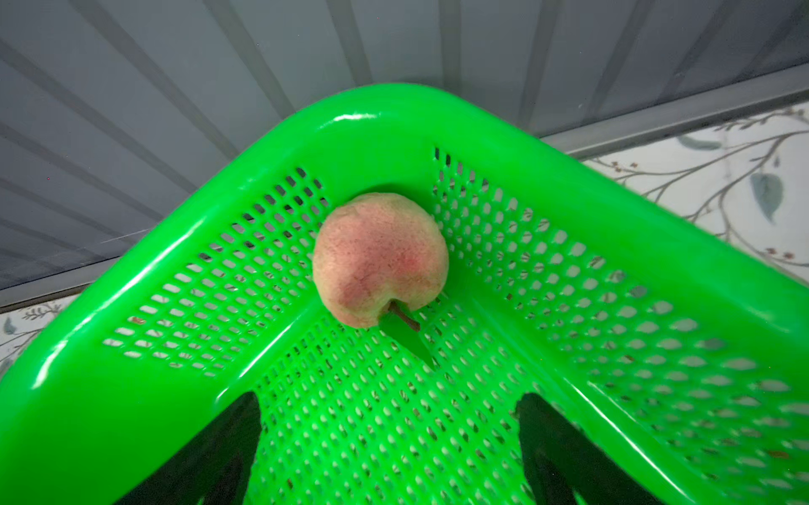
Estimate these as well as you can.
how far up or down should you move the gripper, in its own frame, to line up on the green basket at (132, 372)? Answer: down 0.032 m
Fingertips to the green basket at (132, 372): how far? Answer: approx. 0.145 m
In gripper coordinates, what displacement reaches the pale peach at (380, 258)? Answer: left 0.007 m, up 0.026 m and forward 0.051 m
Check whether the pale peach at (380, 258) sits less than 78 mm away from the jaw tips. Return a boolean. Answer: true
